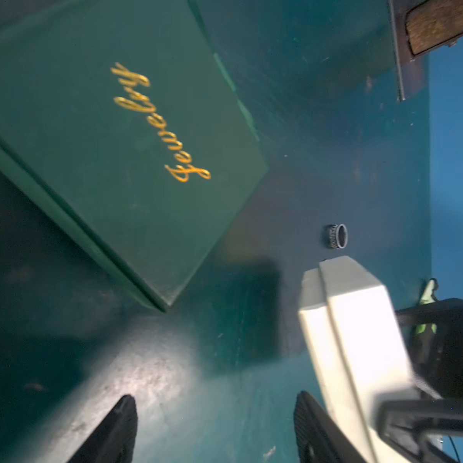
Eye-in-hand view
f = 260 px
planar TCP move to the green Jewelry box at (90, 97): 0.037 meters to the left, 0.090 meters up.
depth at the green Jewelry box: 0.075 meters.
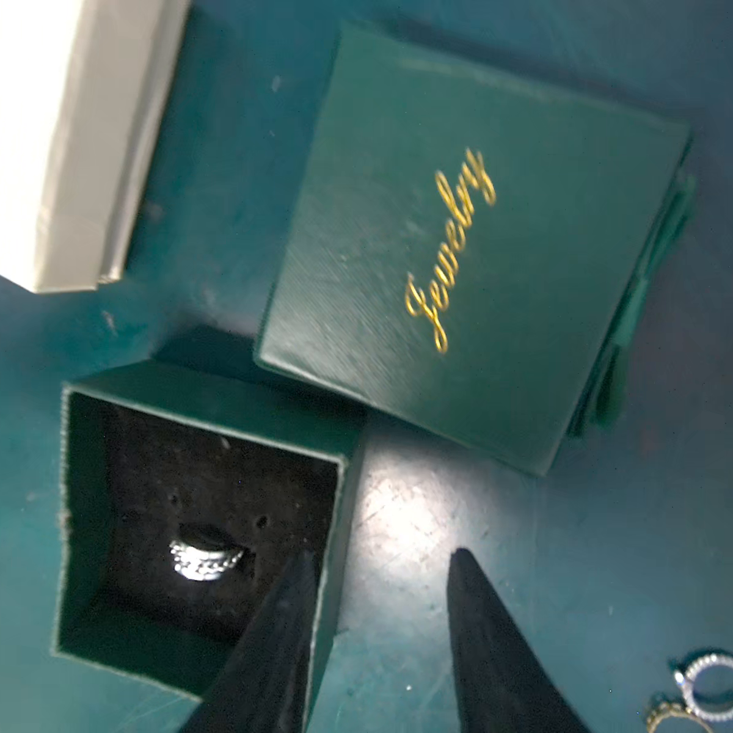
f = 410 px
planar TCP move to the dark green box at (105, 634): 0.089 meters to the left, 0.044 meters down.
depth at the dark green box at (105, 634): 0.129 meters.
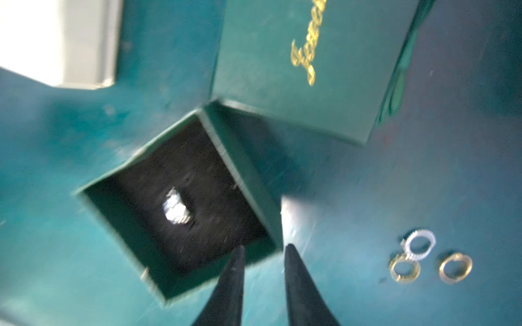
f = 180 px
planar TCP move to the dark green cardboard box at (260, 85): 0.005 meters to the left, 0.077 meters up.
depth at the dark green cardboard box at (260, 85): 0.089 meters.
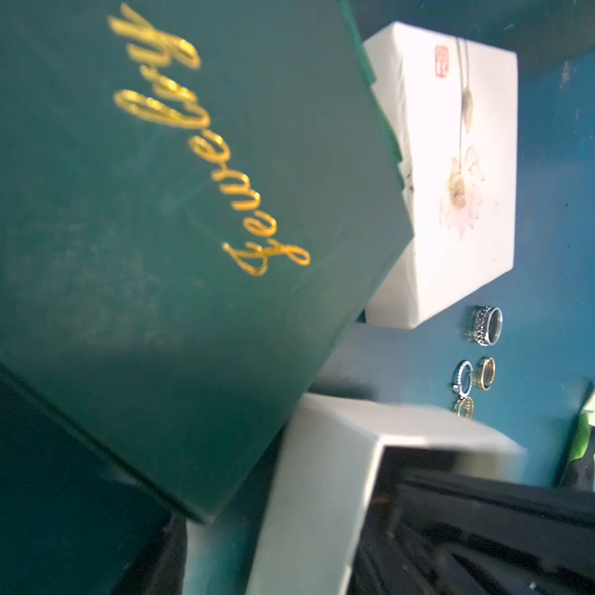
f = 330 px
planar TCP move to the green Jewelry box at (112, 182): 0.021 meters to the left, 0.082 meters up.
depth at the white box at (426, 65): 0.099 meters.
